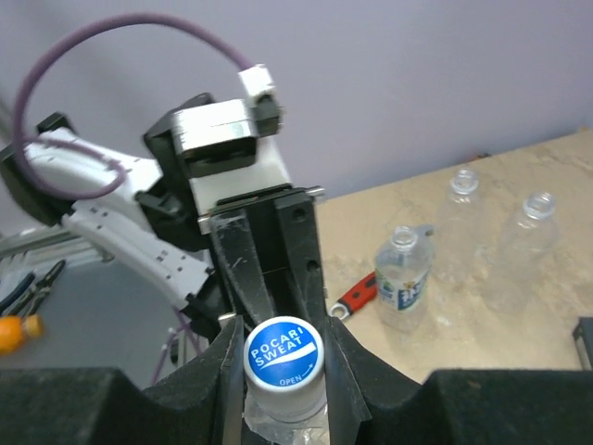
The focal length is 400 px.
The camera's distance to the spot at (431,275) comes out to twenty-seven inches.
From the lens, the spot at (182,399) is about three inches away.
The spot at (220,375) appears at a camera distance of three inches.
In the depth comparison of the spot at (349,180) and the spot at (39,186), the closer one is the spot at (39,186).
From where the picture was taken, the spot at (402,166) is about thirty-four inches away.
